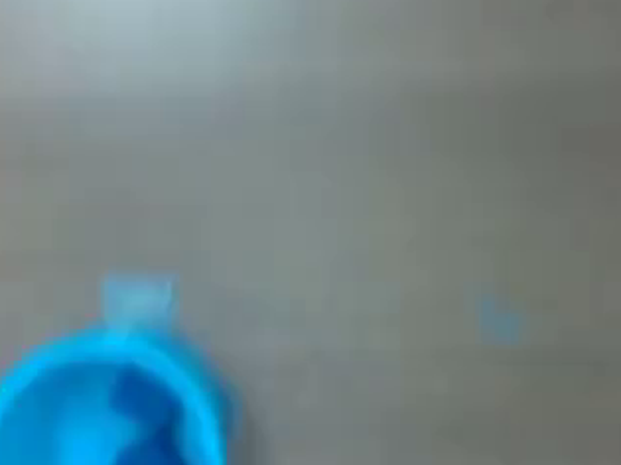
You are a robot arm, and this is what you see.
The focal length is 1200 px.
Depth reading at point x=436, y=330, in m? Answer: 0.54 m
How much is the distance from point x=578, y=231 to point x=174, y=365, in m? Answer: 0.19 m
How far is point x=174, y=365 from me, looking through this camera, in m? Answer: 0.47 m
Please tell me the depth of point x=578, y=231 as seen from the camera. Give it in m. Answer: 0.53 m
